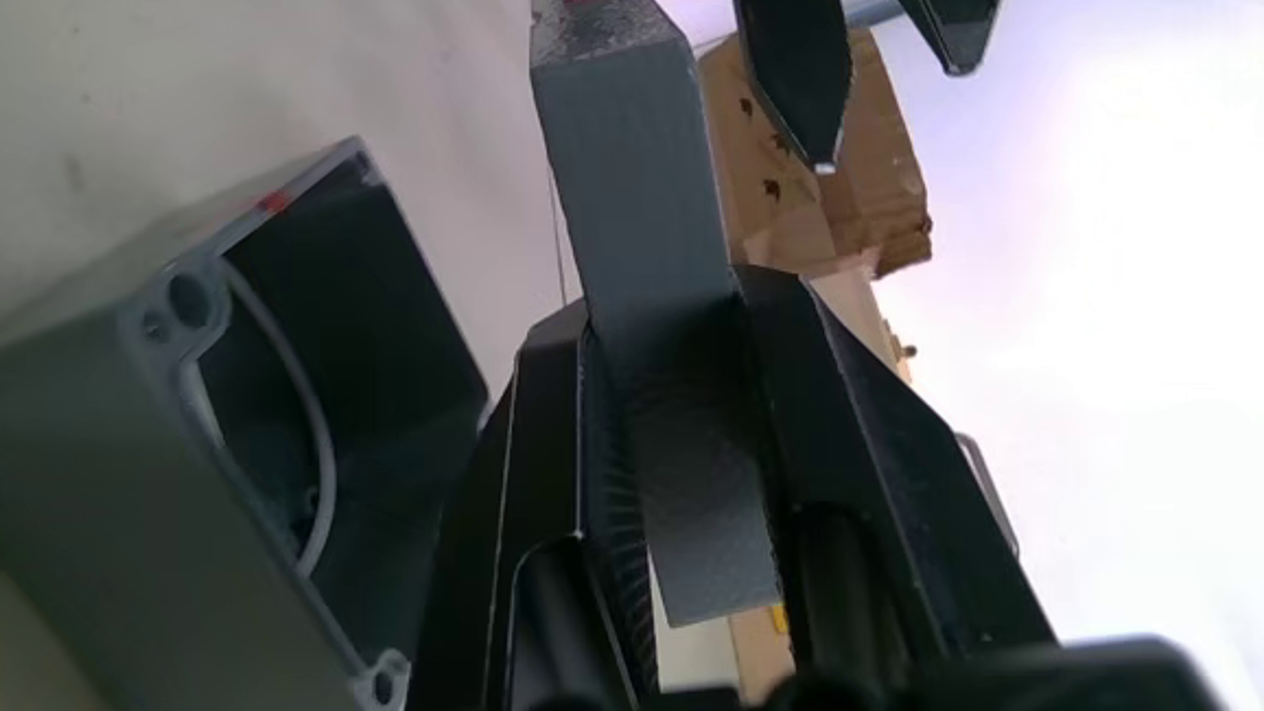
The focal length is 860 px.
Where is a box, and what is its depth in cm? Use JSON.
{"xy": [193, 451], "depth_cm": 10.1}
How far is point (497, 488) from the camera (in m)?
0.069
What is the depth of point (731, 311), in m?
0.086
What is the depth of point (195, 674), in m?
0.115
